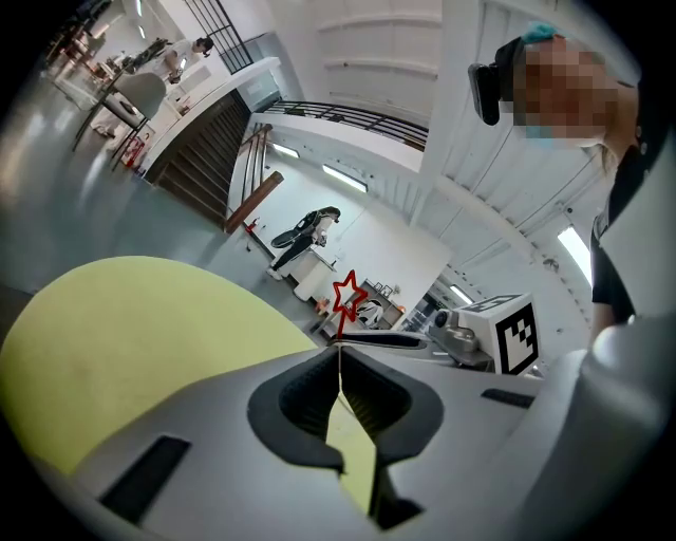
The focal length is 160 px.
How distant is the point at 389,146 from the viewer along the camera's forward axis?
1.949 metres

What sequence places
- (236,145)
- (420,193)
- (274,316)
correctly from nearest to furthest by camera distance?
(274,316) < (420,193) < (236,145)

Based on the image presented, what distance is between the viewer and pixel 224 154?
2.289 meters

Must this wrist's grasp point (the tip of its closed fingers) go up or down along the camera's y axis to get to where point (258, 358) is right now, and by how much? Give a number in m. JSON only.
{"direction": "down", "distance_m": 0.133}

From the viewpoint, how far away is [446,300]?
385.7 centimetres

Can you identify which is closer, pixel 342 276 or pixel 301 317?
pixel 301 317

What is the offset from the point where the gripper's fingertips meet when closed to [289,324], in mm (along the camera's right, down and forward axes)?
(-159, 121, 369)

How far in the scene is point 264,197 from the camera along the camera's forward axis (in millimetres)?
2287

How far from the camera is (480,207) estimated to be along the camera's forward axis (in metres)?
1.497

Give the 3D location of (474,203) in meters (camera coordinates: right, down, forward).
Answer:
(1.674, -0.812, 1.524)

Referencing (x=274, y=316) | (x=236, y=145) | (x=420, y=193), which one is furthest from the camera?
(x=236, y=145)

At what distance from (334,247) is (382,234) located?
0.978 m

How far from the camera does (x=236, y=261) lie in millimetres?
1754

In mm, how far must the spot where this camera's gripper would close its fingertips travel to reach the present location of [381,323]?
2638

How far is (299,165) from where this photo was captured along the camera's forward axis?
397.1 centimetres

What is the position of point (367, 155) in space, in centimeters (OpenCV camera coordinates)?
(44.2, -173.0, 211.3)

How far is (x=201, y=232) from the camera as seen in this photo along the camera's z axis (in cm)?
147.1

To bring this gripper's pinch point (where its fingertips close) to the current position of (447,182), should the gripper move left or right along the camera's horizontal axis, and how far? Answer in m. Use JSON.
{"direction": "right", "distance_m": 1.387}

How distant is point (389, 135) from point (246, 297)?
3268mm

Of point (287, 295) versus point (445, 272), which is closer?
point (287, 295)

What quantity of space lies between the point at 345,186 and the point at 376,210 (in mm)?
999

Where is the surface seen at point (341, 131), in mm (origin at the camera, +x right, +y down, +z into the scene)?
(66, -2385, 2257)

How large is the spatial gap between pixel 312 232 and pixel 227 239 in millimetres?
1252

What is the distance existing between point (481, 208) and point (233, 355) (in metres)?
2.473

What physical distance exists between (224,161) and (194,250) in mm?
2351

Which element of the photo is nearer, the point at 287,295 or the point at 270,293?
the point at 270,293

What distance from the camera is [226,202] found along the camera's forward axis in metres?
2.264
